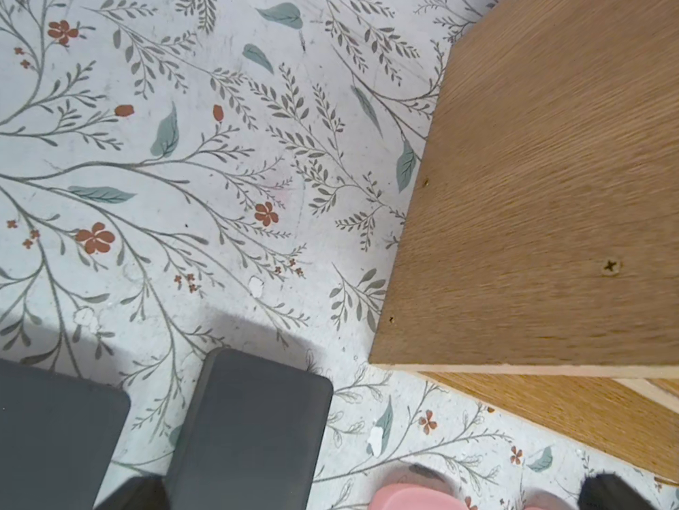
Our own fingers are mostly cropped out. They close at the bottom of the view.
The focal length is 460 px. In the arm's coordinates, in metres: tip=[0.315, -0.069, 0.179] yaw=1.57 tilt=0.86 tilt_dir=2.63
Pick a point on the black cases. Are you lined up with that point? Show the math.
Black cases: pixel (244, 472)
Where the gripper would land if it went straight down: (233, 425)
Offset right in the image ~ 0.007 m
Offset up in the image ~ -0.020 m
Image right, in the arm's axes = (cos(yaw), sin(yaw)) = (cos(1.57), sin(1.57)) = (0.001, 1.000)
Image up, in the arm's axes = (-sin(yaw), cos(yaw)) = (-1.000, 0.001)
Move = offset right * image right + offset up * image up = 0.007 * (0.001, 1.000) + (-0.020) * (-1.000, 0.001) = (0.020, 0.007) m
Target = tip + move = (0.315, -0.069) + (0.020, 0.007) = (0.335, -0.062) m
Distance to move = sqrt(0.020**2 + 0.007**2) = 0.021 m
Lined up (within 0.02 m)? 0.021 >= 0.02, so no
